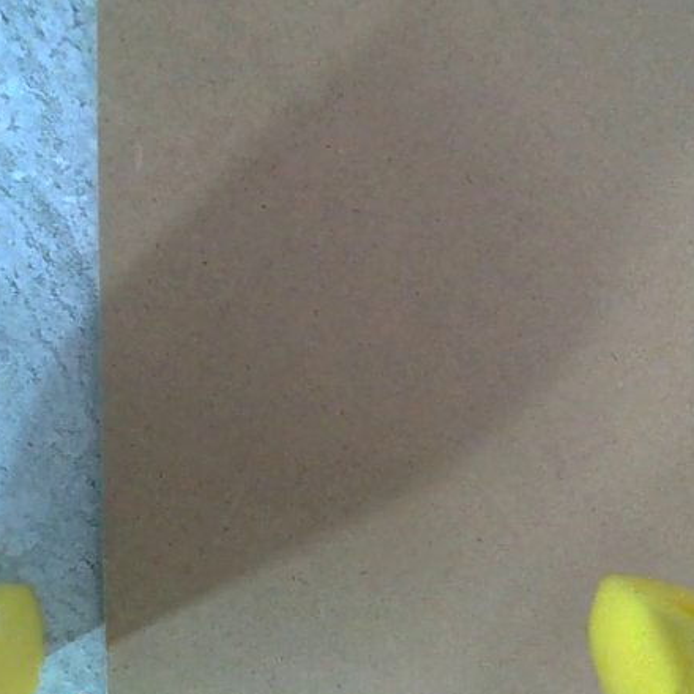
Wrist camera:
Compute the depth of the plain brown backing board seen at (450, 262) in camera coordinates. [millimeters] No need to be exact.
About 98 mm
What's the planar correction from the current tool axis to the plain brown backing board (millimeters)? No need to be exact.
22 mm right and 46 mm up
